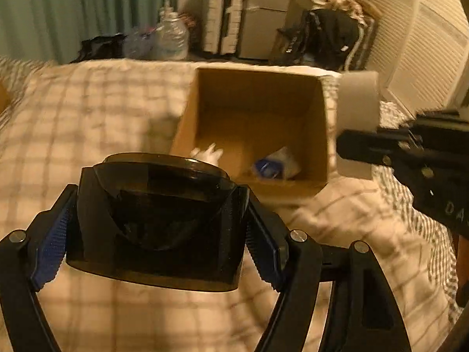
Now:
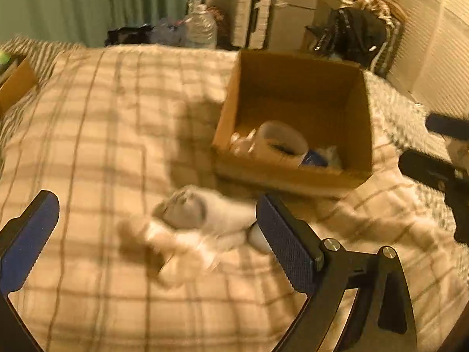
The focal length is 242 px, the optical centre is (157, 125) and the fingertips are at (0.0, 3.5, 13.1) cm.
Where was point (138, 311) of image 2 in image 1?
[106, 315]
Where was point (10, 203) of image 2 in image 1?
out of view
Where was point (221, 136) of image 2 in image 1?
[179, 151]
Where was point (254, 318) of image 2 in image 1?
[215, 320]
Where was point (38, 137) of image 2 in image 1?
[12, 159]
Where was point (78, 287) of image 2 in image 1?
[55, 295]
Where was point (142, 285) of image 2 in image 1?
[109, 292]
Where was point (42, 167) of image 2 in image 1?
[17, 188]
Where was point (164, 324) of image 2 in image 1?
[129, 326]
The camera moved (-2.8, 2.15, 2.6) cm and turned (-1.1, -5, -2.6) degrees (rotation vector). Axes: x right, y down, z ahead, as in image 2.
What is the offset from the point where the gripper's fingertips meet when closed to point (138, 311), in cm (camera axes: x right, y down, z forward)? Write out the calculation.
Match in image 1: (106, 315)
Lens distortion: too large to triangulate
Depth ~ 18.4 cm
Right of the camera ~ -1.9 cm
Down from the camera ~ 18.1 cm
From the fingertips = (right, down, depth) - fingertips = (-1.9, 18.1, 18.4) - (0.0, 3.5, 13.1) = (-1.9, 14.6, 5.3) cm
Between the fingers? no
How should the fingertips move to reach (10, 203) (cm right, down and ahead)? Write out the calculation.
Match in image 1: out of view, so can't triangulate
Depth ~ 25.9 cm
Right of the camera ~ -19.1 cm
Down from the camera ~ 10.2 cm
From the fingertips = (right, down, depth) - fingertips = (-19.1, 10.2, 25.9) - (0.0, 3.5, 13.1) = (-19.1, 6.7, 12.8) cm
Between the fingers? no
